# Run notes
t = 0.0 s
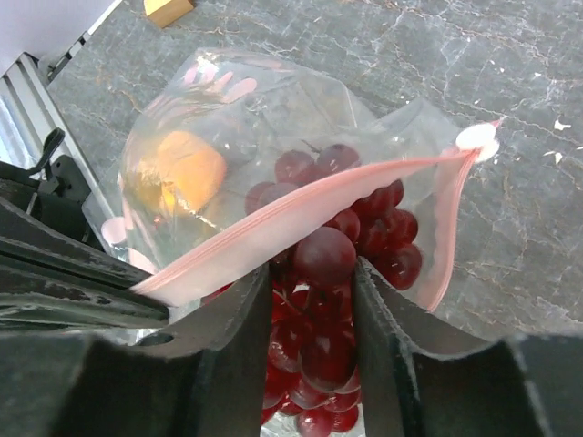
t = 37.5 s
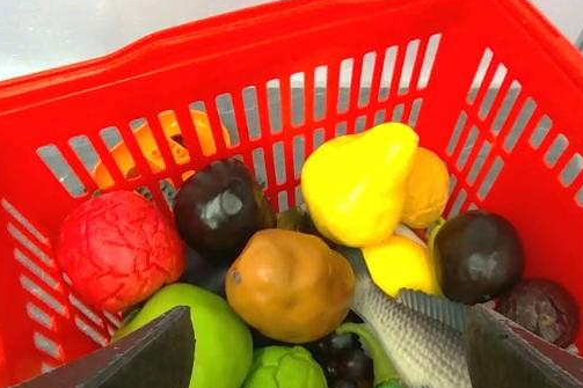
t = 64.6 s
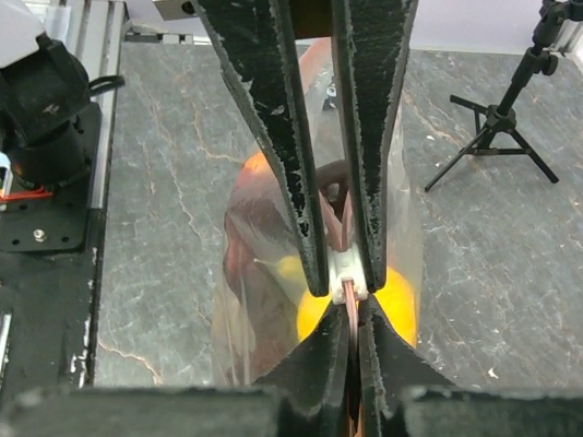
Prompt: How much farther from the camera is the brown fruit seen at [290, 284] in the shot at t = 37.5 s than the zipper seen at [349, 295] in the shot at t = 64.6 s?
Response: 15 cm

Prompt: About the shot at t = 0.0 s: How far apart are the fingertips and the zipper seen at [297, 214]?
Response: approximately 3 cm

